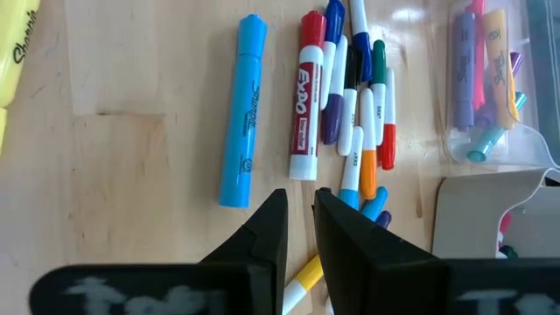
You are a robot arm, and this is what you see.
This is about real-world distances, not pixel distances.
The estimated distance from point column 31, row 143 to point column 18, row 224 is 38 millimetres.
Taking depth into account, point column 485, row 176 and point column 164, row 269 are 296 millimetres apart.
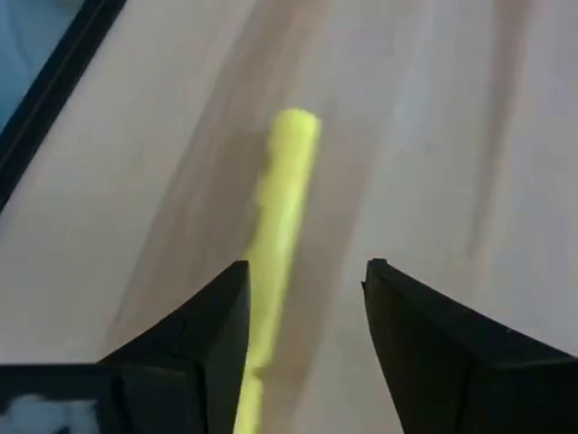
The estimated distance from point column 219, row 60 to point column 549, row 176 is 149 millimetres.
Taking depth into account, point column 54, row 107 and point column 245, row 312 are 144 millimetres apart.
